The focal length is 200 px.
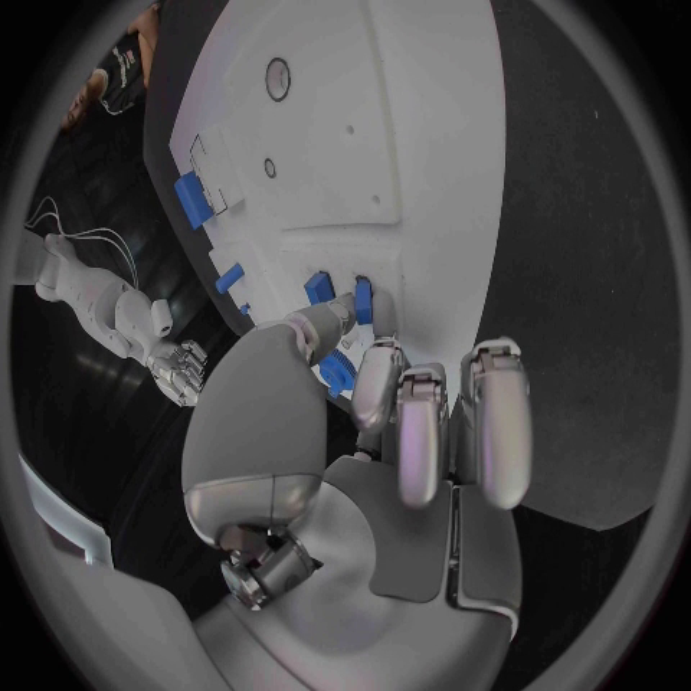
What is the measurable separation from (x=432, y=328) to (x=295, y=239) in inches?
4.91

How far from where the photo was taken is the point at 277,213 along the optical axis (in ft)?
0.448

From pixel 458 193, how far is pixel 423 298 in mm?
58

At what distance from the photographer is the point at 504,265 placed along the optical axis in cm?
7.8

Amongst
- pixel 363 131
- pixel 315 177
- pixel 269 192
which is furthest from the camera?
pixel 269 192

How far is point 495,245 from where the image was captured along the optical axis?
74 mm

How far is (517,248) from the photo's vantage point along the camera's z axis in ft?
0.226

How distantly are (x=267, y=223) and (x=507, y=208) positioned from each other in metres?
0.185

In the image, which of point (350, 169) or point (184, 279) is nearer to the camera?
point (350, 169)

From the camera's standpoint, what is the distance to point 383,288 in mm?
125

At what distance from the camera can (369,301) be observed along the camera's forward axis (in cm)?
12.0

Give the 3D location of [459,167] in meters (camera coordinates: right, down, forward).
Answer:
(0.049, -0.063, 0.064)

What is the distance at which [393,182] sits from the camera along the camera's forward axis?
3.21 inches

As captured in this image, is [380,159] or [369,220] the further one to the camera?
[369,220]

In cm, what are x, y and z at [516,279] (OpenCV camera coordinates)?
(8.8, -2.8, 7.8)

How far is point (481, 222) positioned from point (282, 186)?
125 millimetres

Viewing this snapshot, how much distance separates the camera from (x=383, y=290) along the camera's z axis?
4.93 inches

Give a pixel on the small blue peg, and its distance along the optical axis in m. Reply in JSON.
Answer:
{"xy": [362, 301], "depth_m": 0.121}
